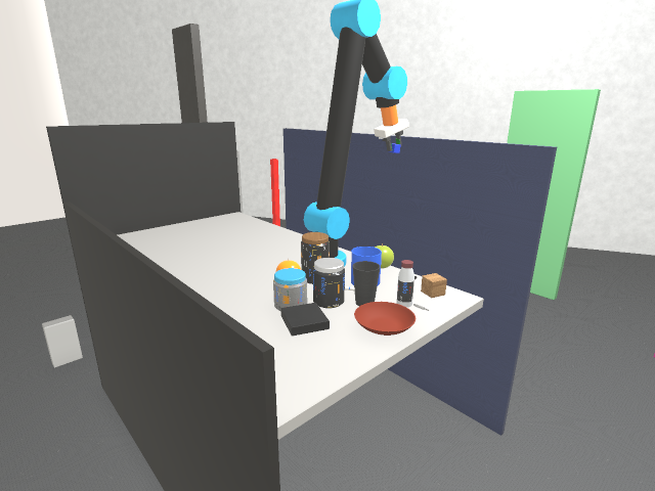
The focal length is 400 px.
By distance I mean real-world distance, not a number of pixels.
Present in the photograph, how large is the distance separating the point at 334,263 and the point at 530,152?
2.370 ft

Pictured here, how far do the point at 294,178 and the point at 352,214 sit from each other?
449 millimetres

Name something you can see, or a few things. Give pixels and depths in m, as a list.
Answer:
- cube (433, 285): 1.126 m
- jar (312, 252): 1.182 m
- bowl (385, 317): 1.024 m

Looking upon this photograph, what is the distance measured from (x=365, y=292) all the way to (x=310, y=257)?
21.6cm

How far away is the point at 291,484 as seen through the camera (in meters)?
1.351

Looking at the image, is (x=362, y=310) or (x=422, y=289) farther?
(x=422, y=289)

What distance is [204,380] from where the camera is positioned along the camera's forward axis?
0.814m

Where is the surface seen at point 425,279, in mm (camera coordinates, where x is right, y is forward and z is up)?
(279, 1152, -98)

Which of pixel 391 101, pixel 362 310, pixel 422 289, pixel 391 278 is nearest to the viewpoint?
pixel 362 310

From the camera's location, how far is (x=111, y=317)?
1.342 m

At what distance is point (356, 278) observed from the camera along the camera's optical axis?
41.73 inches

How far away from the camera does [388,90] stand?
4.284 feet

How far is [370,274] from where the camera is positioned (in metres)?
1.042

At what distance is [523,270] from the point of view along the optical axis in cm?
135.0

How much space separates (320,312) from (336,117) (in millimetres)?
602

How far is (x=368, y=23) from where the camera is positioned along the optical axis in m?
1.170

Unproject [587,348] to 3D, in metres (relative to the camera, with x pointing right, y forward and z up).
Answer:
(1.371, 2.122, -0.541)

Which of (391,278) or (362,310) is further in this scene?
(391,278)
